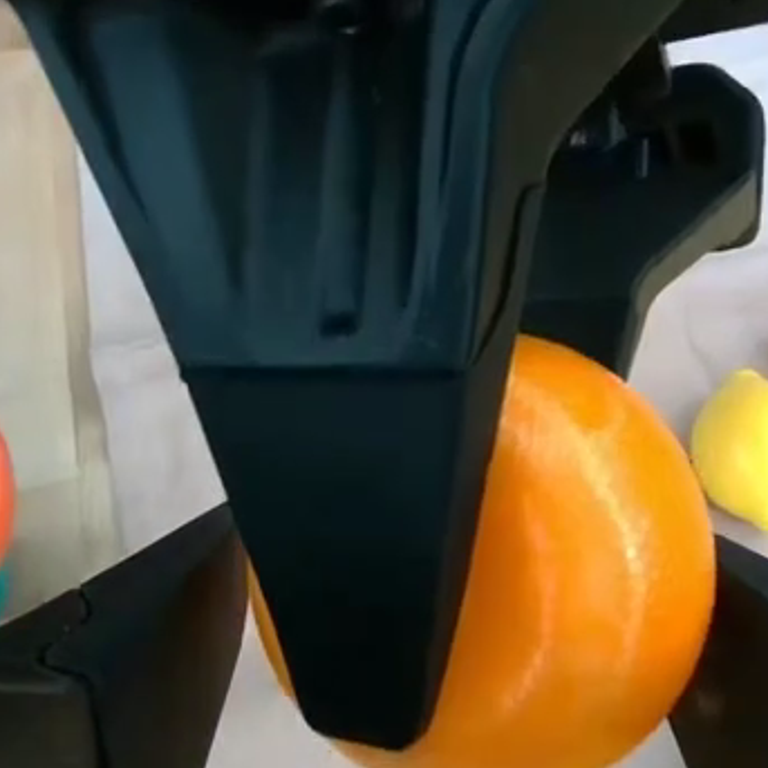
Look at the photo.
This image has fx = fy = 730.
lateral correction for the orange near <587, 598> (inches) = right by 0.4
